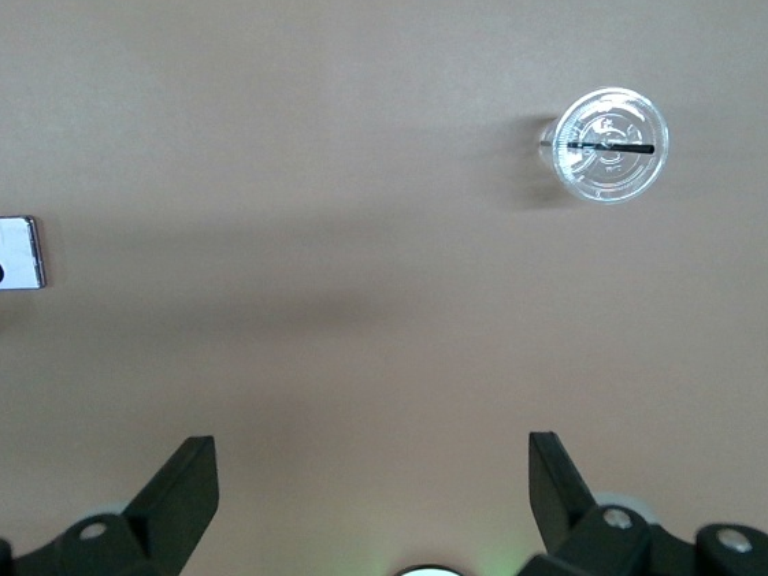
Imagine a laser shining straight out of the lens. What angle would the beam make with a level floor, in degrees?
74

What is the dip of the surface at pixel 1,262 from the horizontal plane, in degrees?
2

